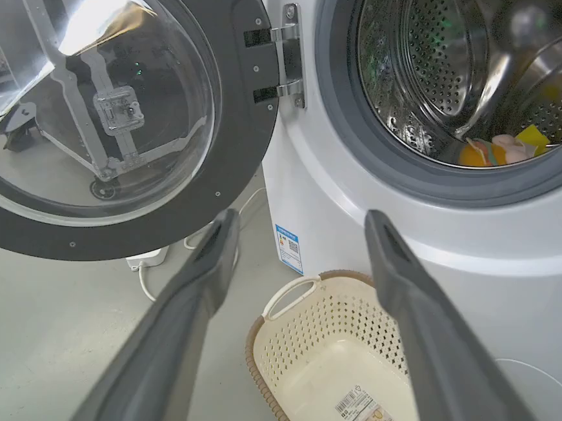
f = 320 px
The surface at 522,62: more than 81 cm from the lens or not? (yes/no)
No.
